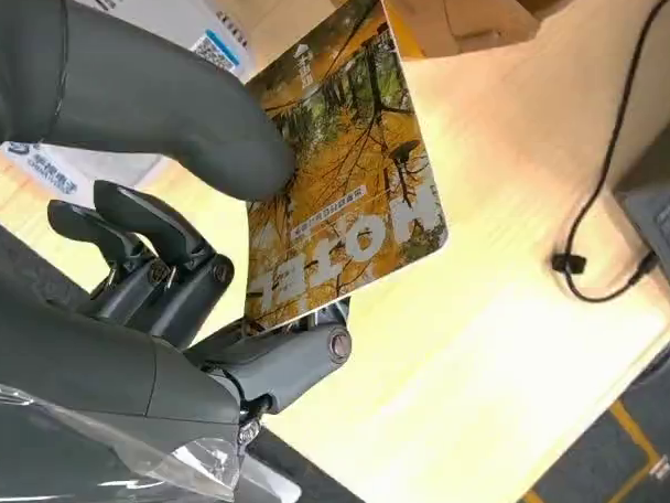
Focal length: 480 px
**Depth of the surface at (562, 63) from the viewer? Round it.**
36 cm

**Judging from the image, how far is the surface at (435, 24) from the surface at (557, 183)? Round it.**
21 cm

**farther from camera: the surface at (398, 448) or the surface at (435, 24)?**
the surface at (398, 448)

